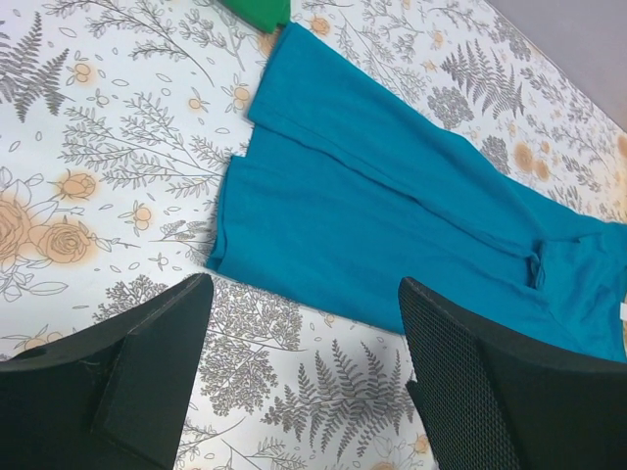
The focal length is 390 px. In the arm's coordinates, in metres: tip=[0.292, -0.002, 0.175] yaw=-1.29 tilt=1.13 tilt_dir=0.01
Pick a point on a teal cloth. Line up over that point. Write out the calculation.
Teal cloth: pixel (351, 196)
Spot straight below the gripper: (200, 294)
Offset right in the image ~ 0.133 m
Offset up in the image ~ 0.093 m
Image right, in the arm's axes = (cos(yaw), sin(yaw)) = (cos(-1.29), sin(-1.29)) = (0.277, -0.961)
Image up, in the arm's axes = (-sin(yaw), cos(yaw)) = (0.961, 0.277)
Move = offset right * image right + offset up * image up = 0.133 * (0.277, -0.961) + 0.093 * (0.961, 0.277) = (0.126, -0.102) m
New position = tip + move = (0.292, -0.002) + (0.126, -0.102) = (0.418, -0.104) m
Distance to move = sqrt(0.126**2 + (-0.102)**2) = 0.162 m
Already lined up (within 0.02 m)? 0.162 >= 0.02, so no
